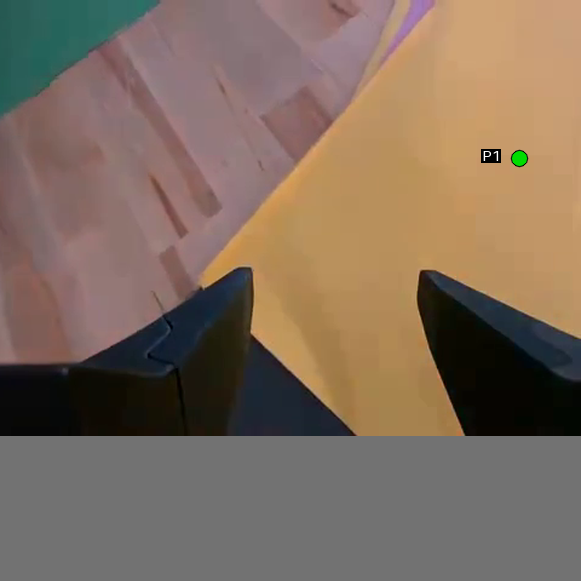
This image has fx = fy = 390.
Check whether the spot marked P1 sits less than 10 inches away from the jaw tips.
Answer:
yes
